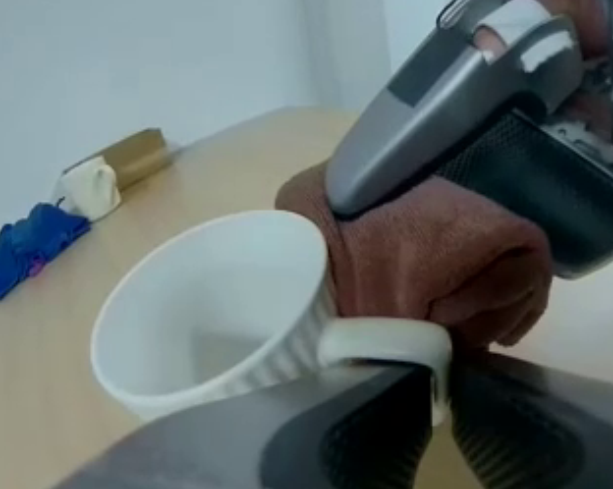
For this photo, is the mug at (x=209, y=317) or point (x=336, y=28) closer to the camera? mug at (x=209, y=317)
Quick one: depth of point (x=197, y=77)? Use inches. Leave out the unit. 28.1
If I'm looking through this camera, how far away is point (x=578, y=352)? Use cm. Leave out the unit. 11.9
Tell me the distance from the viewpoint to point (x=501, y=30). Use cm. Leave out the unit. 6.4
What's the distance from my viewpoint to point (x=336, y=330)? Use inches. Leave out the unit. 3.9
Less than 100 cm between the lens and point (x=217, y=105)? yes
